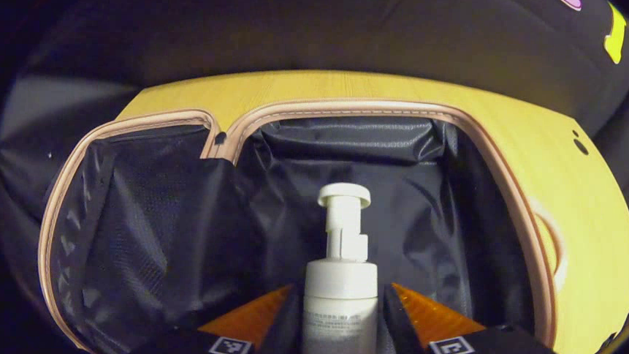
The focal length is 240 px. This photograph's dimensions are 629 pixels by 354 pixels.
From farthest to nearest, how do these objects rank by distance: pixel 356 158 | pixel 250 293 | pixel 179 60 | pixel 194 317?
1. pixel 179 60
2. pixel 356 158
3. pixel 250 293
4. pixel 194 317

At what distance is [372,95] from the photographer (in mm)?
324

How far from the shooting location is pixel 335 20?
0.23 m

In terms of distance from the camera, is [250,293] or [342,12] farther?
[342,12]

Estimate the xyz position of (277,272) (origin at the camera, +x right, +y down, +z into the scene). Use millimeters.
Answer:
(-32, 88, 179)

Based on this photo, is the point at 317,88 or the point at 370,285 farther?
the point at 317,88

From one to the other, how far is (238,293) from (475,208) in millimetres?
207

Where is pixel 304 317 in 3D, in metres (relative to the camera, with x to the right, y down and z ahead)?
(-0.009, 0.085, 0.106)

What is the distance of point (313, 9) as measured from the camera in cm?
21.7

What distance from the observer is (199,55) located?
0.930 ft

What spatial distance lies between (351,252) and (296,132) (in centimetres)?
14.6

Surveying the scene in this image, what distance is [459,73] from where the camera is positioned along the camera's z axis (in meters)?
0.31

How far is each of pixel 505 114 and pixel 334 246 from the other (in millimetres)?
428

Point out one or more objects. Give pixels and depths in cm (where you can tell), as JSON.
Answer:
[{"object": "white pump bottle", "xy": [340, 325], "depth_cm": 9.4}, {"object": "open suitcase", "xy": [504, 156]}, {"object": "light wooden table", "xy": [578, 208]}]

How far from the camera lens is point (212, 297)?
114 millimetres

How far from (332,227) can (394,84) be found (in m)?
0.32

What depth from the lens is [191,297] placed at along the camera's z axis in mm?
103

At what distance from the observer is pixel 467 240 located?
0.18 m
